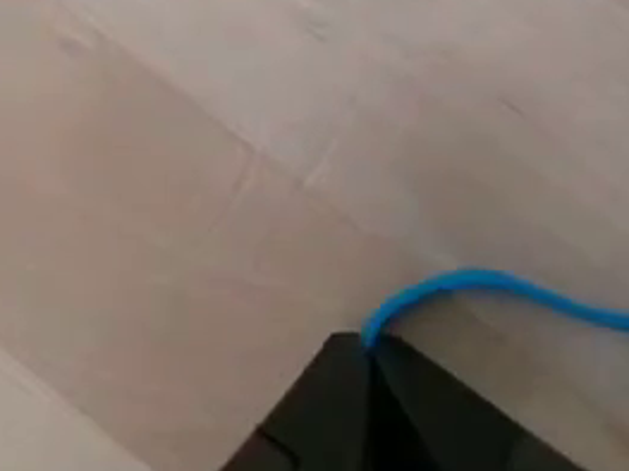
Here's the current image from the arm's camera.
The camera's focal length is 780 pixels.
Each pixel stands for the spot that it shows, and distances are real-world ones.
how far away is the spot at (x=288, y=316) from the spot at (x=565, y=123)
44 mm.
Give me the depth of the spot at (x=336, y=319).
104 mm.
Camera-to-spot at (x=288, y=316) range?
105 mm.
Camera-to-spot at (x=10, y=104) range?
106 mm.
The spot at (x=489, y=149) is how far from the camera?
101 mm.
Tell me how far into the scene the spot at (x=187, y=245) sits, measured from the camera.
105 mm.
Compute the depth of the spot at (x=77, y=359) in camera coordinates.
107 mm.
